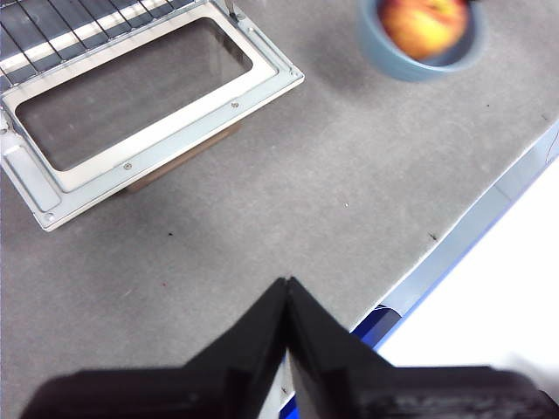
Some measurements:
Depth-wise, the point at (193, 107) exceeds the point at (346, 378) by 0.34 m.
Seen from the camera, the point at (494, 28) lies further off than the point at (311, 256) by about 0.16 m.
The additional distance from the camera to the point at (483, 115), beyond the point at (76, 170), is 0.15 m.
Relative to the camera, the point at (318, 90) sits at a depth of 0.47 m.
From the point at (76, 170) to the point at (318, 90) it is 0.28 m.
